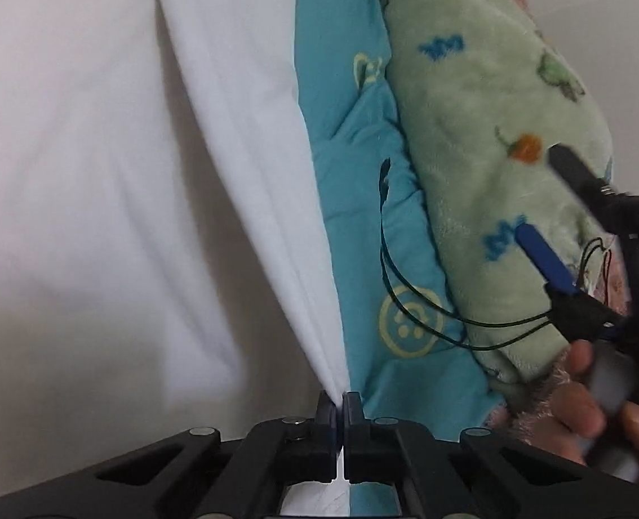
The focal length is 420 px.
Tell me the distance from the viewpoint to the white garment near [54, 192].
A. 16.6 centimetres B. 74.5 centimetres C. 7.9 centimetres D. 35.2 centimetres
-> A
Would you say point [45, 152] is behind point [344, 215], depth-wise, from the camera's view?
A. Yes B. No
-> B
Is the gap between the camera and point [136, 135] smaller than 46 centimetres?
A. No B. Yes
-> B
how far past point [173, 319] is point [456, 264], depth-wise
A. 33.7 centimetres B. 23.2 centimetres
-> B
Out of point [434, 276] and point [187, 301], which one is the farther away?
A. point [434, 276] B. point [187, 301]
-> A
